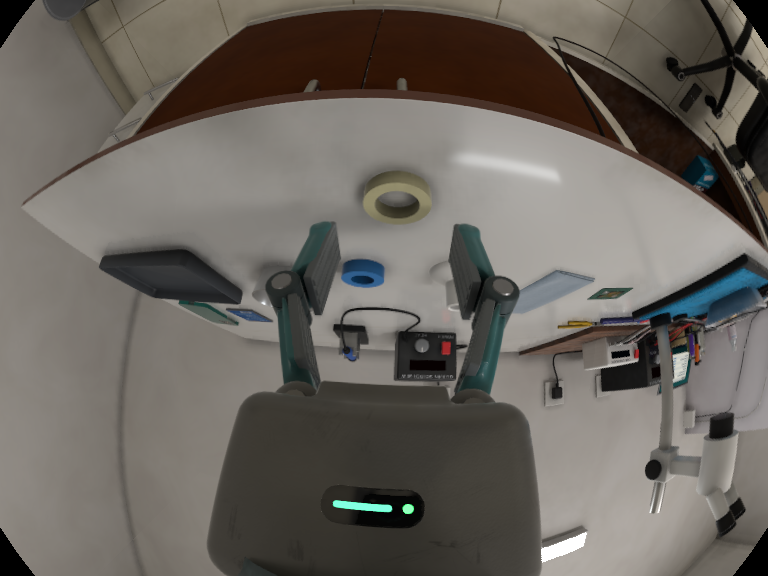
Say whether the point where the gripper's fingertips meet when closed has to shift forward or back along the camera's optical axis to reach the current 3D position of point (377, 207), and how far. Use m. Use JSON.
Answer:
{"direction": "forward", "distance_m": 0.022}

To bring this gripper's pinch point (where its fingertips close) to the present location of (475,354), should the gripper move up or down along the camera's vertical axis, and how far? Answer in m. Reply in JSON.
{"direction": "down", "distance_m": 0.038}

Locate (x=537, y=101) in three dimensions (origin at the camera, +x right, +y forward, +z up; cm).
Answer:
(21.6, 27.7, 26.2)

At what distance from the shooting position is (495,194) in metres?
0.146

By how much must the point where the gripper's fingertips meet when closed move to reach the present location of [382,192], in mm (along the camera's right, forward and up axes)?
(-6, 5, 34)

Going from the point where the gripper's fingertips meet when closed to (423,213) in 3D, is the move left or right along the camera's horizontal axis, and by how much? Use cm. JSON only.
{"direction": "right", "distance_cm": 1.8}

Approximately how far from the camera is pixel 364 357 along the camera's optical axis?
0.800 meters

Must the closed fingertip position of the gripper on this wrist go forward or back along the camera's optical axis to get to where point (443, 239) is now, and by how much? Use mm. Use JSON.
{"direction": "forward", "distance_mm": 64}

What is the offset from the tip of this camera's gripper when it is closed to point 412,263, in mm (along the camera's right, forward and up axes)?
(20, 106, 5)

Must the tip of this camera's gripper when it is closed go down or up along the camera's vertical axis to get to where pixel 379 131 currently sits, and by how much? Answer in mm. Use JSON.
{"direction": "up", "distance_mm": 54}

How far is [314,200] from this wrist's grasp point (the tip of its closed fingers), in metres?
0.067

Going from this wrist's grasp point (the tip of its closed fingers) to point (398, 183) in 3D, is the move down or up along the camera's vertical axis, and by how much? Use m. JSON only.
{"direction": "up", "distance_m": 0.036}

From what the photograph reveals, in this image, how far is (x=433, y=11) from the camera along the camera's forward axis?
44.9cm

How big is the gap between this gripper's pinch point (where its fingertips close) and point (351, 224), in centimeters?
6.4

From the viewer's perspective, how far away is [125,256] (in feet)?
0.733

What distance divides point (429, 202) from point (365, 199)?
36mm

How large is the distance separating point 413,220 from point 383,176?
0.037 m

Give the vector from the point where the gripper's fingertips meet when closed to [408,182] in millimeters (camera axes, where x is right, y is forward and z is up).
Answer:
(8, -2, 37)

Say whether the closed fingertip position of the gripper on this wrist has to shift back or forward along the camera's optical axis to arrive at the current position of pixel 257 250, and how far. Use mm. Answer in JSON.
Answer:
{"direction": "forward", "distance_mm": 92}

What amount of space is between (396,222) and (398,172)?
1.48 inches
